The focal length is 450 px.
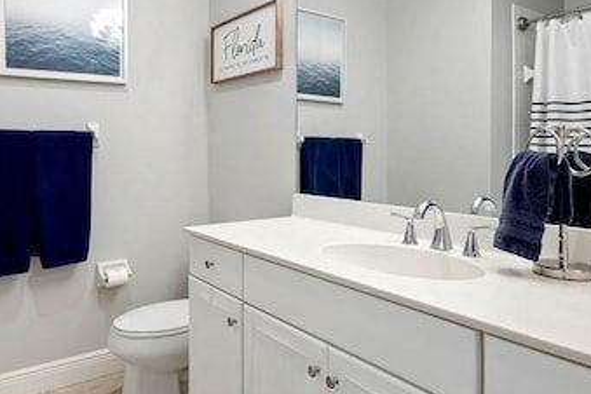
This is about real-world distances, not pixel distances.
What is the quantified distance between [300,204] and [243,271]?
63 centimetres

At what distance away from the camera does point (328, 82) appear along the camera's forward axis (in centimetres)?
176

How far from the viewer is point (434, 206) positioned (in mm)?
1397

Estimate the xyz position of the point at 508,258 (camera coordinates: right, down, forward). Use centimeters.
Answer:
(52, 15, 120)

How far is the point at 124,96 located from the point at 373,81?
1.20 meters

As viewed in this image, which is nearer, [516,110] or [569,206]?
[569,206]

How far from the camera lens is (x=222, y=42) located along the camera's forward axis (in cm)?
222

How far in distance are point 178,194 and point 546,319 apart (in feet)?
6.14

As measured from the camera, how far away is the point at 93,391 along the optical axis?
6.63 ft

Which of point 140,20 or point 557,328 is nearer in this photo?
point 557,328

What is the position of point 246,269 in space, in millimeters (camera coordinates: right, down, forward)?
(-149, 204, 1302)

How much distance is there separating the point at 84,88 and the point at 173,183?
0.65 meters

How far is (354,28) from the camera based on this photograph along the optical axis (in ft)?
5.48

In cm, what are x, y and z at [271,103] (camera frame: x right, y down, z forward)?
(-12, -42, 199)

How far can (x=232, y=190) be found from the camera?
7.40 ft

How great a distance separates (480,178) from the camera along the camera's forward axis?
4.43ft

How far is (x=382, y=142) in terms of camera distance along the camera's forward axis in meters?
1.63

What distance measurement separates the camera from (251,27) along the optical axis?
202 cm

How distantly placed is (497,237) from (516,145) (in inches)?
12.1

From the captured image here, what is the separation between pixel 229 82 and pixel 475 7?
1.23 meters

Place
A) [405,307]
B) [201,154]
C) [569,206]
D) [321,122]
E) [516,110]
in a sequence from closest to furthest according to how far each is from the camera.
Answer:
[405,307]
[569,206]
[516,110]
[321,122]
[201,154]

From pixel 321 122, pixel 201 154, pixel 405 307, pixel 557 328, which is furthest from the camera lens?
pixel 201 154
